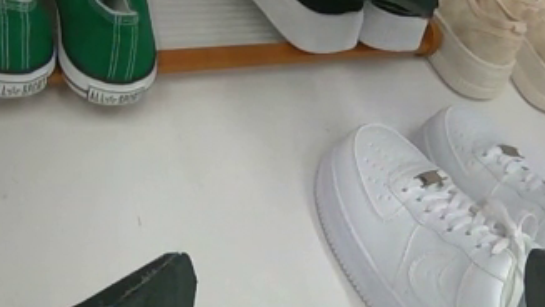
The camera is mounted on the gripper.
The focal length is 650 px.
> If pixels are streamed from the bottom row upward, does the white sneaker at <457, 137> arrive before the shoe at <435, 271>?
no
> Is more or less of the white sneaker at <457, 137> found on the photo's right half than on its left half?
more
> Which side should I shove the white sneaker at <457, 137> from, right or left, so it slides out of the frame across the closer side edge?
left
